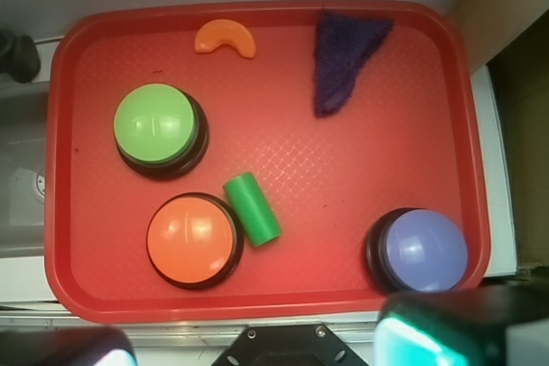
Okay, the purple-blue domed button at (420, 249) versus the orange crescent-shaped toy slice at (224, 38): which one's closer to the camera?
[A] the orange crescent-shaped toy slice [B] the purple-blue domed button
B
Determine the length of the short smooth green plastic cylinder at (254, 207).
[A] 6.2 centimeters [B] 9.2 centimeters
A
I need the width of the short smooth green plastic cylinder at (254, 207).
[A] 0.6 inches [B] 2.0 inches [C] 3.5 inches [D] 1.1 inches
D
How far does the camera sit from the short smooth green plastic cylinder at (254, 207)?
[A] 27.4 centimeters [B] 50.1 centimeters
A
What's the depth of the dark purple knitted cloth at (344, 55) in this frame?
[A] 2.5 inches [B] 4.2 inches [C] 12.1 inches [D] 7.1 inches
C
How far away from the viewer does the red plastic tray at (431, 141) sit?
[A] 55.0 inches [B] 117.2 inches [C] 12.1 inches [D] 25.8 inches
C
